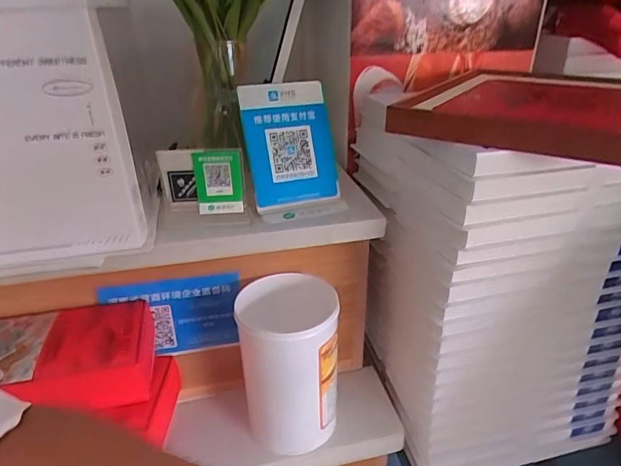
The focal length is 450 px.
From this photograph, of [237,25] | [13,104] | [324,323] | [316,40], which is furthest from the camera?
[316,40]

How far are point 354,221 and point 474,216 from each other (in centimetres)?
14.6

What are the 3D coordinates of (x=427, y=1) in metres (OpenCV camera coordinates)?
(0.187, -0.367, 0.724)

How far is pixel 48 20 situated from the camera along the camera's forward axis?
0.375 meters

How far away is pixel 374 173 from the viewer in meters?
0.649

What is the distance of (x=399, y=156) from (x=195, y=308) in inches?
13.33

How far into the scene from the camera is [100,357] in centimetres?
50.3

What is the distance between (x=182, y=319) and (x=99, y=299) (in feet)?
0.352

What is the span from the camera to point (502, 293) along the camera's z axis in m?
0.536

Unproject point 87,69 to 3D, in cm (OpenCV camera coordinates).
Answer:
(-19.2, -14.1, 39.9)

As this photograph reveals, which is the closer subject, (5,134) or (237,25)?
(5,134)

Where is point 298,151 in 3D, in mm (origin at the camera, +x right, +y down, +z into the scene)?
(-14, -104, 575)

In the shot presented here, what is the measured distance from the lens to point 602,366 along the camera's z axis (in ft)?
2.075

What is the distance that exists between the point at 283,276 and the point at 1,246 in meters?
0.316

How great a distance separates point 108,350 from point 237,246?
0.609ft

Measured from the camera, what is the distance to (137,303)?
1.891 feet

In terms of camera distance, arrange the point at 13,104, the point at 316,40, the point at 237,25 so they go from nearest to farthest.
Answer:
the point at 13,104
the point at 237,25
the point at 316,40

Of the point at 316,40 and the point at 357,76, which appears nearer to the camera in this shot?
the point at 357,76

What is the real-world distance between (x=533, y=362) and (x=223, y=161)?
0.483 meters

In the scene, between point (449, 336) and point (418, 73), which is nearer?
point (449, 336)

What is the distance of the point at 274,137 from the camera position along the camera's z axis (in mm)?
565

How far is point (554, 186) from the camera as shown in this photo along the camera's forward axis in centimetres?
47.5

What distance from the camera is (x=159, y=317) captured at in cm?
60.0
